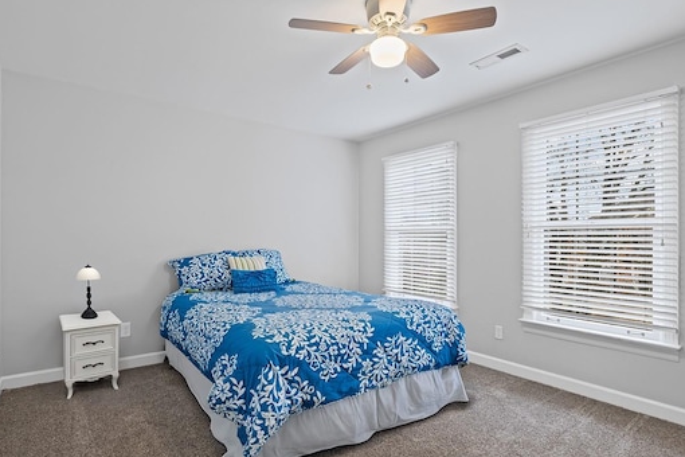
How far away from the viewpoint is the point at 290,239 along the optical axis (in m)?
4.84

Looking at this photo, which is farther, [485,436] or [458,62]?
[458,62]

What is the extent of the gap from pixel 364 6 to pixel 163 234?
2.80m

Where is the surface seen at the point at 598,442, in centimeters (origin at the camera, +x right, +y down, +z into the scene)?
(155, 131, 247)

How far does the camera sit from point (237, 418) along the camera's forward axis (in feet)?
6.56

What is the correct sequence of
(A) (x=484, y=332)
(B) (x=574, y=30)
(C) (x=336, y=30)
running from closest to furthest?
(C) (x=336, y=30) < (B) (x=574, y=30) < (A) (x=484, y=332)

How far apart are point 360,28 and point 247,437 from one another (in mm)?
2143

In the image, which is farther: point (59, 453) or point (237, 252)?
point (237, 252)

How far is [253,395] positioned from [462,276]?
9.15 ft

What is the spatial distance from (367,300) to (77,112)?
3.02m

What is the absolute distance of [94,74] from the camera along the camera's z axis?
3.29 meters

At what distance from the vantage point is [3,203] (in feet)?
10.3

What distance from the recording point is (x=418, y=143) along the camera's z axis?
15.4 feet

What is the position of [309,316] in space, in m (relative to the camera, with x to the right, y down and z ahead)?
(-0.22, 0.58, 2.63)

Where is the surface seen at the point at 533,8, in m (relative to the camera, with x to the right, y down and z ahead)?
(1.12, -1.29, 2.45)

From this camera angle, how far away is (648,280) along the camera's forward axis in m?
2.94

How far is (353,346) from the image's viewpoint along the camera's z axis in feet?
8.00

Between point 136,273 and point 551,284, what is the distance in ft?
12.3

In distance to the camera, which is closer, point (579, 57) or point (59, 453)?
point (59, 453)

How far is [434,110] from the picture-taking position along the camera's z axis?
429 centimetres

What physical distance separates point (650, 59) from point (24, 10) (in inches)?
163

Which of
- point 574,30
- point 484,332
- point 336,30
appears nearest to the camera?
point 336,30

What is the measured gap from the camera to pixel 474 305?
4.04m
